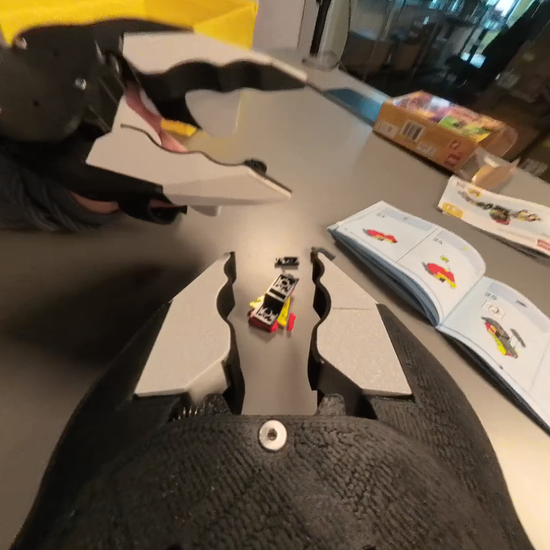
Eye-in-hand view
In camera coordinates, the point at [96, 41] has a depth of 12 cm.
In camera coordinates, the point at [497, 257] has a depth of 26 cm.
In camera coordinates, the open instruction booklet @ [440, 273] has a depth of 20 cm.
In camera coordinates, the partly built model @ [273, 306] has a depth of 17 cm.
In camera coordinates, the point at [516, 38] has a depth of 241 cm.
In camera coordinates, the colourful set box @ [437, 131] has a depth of 34 cm.
